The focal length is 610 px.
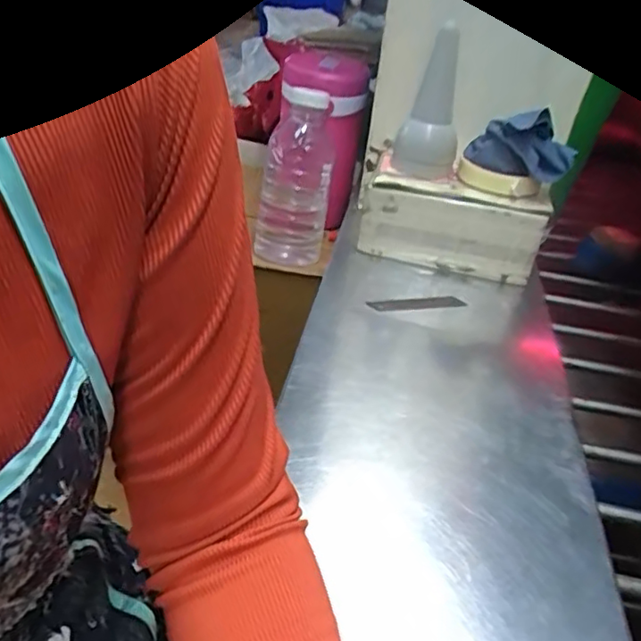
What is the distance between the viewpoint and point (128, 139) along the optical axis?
0.20 meters

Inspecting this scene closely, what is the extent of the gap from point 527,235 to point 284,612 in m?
0.46

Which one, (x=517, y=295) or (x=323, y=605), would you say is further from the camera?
(x=517, y=295)

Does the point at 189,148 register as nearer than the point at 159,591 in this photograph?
Yes

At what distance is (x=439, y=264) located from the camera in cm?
66.1

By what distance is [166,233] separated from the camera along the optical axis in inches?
9.03

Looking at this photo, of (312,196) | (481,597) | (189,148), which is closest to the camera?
(189,148)

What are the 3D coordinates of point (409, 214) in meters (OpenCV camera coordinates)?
(0.095, -0.113, 0.656)

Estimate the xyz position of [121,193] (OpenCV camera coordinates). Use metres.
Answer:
(-0.068, -0.043, 0.209)

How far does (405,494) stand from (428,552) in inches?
1.69

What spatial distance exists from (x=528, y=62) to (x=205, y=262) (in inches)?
19.68

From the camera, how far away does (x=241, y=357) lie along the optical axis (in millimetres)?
268

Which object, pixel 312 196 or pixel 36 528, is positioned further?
pixel 312 196

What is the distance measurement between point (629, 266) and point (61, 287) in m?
0.69

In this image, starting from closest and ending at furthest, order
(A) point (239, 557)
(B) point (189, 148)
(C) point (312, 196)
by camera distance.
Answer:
(B) point (189, 148)
(A) point (239, 557)
(C) point (312, 196)

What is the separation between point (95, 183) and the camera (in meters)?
0.20

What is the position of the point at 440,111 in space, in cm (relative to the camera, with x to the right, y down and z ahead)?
(12.4, -21.6, 63.3)

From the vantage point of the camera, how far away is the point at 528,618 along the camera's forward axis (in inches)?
13.71

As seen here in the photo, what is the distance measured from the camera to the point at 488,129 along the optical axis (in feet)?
2.08

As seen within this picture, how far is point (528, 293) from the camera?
65.7 centimetres

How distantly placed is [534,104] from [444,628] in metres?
0.49

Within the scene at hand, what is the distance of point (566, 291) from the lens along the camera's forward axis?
0.76 meters
